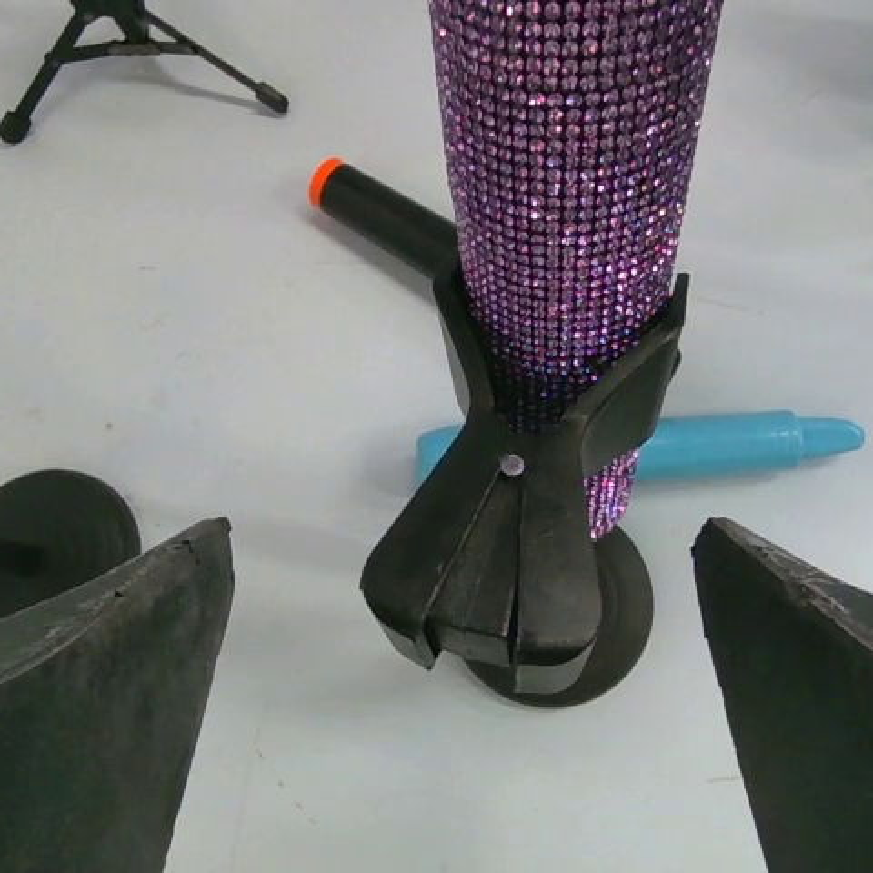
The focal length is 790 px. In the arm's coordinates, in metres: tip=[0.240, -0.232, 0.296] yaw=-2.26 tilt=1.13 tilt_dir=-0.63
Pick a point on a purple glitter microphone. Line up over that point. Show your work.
Purple glitter microphone: pixel (570, 77)
Going straight down, the gripper lands at: (462, 537)
Gap right in the picture ≈ 0.022 m
Gap up in the picture ≈ 0.049 m
Picture right, in the arm's axes = (cos(yaw), sin(yaw)) = (cos(-2.26), sin(-2.26)) = (-0.636, -0.772)
Picture up, in the arm's axes = (-sin(yaw), cos(yaw)) = (0.772, -0.636)
Move = gap right × picture right + gap up × picture up = 0.022 × (-0.636, -0.772) + 0.049 × (0.772, -0.636) = (0.024, -0.048) m
Goal = tip + move = (0.240, -0.232) + (0.024, -0.048) = (0.264, -0.280) m
Distance to move = √(0.024² + (-0.048)²) = 0.054 m
Lined up already (within 0.02 m)? 0.054 ≥ 0.02, so no
